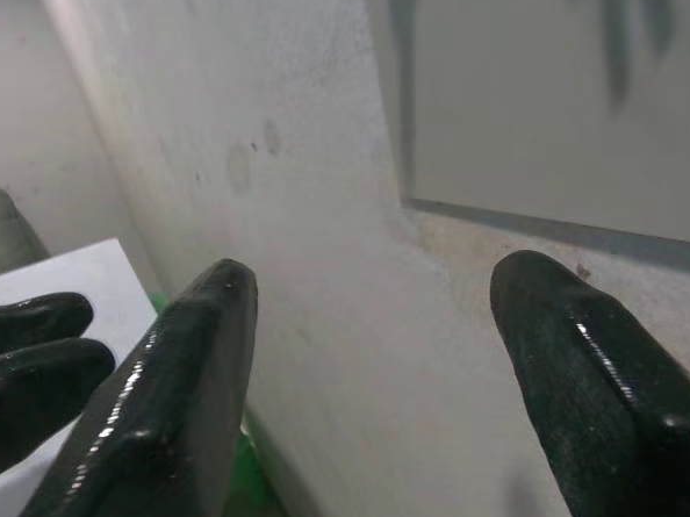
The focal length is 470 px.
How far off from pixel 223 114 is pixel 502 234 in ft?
1.127

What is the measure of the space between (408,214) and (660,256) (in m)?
0.117

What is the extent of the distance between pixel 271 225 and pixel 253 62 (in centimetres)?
15.3

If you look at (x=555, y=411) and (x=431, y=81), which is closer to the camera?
(x=555, y=411)

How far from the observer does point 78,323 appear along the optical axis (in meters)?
0.193

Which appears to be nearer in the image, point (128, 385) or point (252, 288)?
point (128, 385)

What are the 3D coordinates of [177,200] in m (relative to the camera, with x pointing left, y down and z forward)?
(0.301, -0.105, 0.842)

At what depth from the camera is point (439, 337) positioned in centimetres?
24.7

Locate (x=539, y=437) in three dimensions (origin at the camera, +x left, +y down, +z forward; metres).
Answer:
(-0.034, 0.031, 0.083)

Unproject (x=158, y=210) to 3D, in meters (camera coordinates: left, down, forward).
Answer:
(0.418, -0.107, 1.051)

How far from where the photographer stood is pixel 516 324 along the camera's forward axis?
0.091m

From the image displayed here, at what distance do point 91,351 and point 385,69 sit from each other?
6.14 inches

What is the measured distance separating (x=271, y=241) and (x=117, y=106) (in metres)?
0.746

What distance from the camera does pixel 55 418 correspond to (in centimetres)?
14.4

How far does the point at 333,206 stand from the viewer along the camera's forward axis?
30.4 centimetres

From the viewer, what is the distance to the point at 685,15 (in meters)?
0.101

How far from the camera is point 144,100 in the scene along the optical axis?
0.777 m

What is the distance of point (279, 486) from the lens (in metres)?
1.032

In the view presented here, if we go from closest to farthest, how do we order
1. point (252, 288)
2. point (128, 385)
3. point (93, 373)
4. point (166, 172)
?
point (128, 385)
point (252, 288)
point (93, 373)
point (166, 172)

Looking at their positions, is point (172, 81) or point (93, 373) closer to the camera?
point (93, 373)

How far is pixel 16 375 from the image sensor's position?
133mm

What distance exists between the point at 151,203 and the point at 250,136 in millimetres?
796

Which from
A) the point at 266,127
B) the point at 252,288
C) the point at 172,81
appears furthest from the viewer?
the point at 172,81
